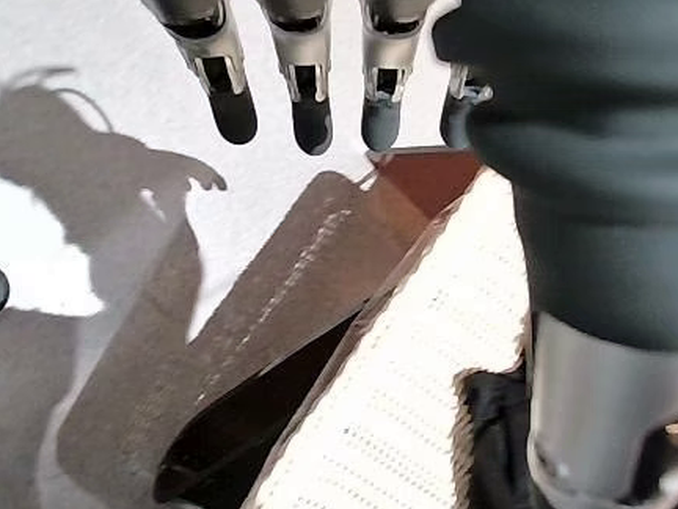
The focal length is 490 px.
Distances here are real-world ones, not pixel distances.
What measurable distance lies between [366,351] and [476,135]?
27.3 cm

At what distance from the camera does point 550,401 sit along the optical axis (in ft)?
0.237

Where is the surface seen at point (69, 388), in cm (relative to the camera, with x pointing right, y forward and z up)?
(-29.5, 52.3, -14.7)

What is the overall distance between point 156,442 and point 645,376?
60.2 centimetres

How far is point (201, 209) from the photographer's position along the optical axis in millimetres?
581

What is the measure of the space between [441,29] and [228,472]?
499 millimetres

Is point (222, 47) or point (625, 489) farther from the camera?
point (222, 47)

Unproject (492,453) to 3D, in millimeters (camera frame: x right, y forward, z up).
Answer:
(117, 376, -153)

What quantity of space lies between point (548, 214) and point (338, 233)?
1.990ft

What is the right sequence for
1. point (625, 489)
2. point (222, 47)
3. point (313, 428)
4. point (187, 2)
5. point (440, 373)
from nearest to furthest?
1. point (625, 489)
2. point (187, 2)
3. point (222, 47)
4. point (313, 428)
5. point (440, 373)

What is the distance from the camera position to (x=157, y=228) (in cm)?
56.1

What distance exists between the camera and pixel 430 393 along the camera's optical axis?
1.261 ft

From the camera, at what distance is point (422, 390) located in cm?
38.2

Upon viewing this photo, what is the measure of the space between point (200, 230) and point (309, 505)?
1.148 feet

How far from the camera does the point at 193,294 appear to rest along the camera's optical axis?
58.2 centimetres

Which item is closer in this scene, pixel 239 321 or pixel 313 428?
pixel 313 428

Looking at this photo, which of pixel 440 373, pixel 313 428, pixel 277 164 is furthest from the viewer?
pixel 277 164

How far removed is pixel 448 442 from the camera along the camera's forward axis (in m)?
0.385

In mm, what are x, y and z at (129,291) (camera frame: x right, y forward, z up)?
(-238, 549, -42)

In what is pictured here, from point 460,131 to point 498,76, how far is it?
4.52 inches

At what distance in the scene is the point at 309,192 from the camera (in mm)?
643

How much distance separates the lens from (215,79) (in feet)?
0.496

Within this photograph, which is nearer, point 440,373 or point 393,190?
point 440,373
